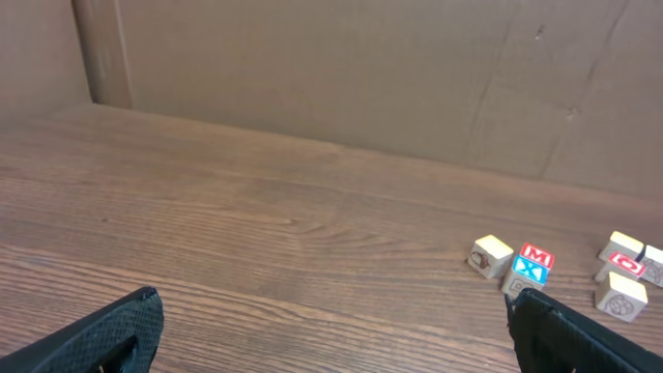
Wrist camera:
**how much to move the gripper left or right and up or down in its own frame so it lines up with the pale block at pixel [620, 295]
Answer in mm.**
The in-plane displacement from the gripper axis to the pale block at pixel [620, 295] amounts to 279 millimetres right and 165 millimetres down.

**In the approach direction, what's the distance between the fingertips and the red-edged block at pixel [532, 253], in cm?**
About 21.9 centimetres along the axis.

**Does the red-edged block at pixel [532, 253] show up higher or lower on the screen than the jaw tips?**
The red-edged block at pixel [532, 253] is higher in the image.

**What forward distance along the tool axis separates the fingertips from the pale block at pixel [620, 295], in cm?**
The pale block at pixel [620, 295]: 17.4 centimetres.

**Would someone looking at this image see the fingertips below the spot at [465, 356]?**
No.

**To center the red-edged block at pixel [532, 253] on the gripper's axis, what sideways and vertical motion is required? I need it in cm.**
It's 21.4 centimetres right and 14.8 centimetres down in the gripper's frame.

